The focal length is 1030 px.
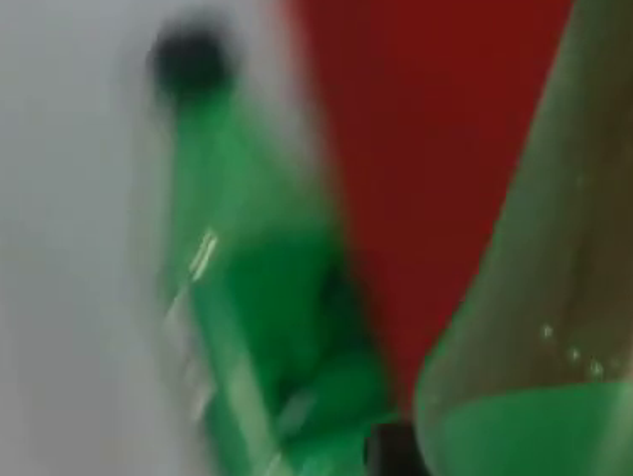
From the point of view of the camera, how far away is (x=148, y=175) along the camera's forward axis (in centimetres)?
37.4

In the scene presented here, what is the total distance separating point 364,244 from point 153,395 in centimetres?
9.5

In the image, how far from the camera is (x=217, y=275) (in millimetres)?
315

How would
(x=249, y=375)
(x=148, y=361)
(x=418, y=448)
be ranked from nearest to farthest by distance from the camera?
(x=418, y=448), (x=249, y=375), (x=148, y=361)

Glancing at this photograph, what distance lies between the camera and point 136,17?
1.292ft

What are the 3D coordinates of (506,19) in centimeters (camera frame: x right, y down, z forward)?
(7.9, -9.1, 43.9)

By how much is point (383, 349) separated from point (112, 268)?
0.10 metres

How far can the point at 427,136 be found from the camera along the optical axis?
16.09 inches

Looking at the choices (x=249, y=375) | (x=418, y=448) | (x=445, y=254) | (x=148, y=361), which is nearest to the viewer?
(x=418, y=448)

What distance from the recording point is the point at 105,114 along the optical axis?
377 mm

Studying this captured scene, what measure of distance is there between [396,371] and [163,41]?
0.14 metres

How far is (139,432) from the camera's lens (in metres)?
0.34

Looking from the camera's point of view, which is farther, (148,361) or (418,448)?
(148,361)

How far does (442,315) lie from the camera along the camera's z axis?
385 millimetres

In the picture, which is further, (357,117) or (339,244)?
(357,117)

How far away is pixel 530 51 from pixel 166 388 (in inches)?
8.19

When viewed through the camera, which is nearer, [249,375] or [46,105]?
[249,375]

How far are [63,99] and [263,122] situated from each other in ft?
0.25

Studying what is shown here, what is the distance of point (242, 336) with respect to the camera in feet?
1.01

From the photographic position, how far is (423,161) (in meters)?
0.40

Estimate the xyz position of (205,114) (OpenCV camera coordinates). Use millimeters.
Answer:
(-37, -41, 344)

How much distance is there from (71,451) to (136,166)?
10.4 centimetres

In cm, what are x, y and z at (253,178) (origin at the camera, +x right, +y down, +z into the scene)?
(-2.0, -1.9, 33.1)
